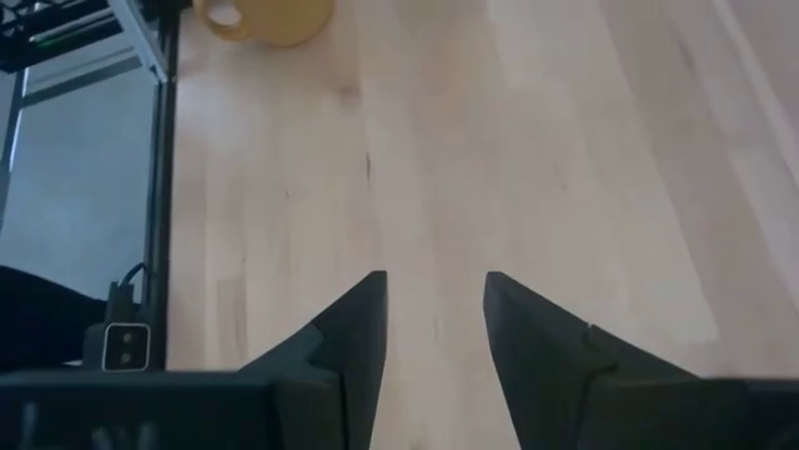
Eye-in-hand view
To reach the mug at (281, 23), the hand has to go left.
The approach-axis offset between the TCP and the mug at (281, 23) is 14.6 inches.
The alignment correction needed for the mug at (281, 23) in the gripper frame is 5.4 inches to the left and 4.1 inches up.
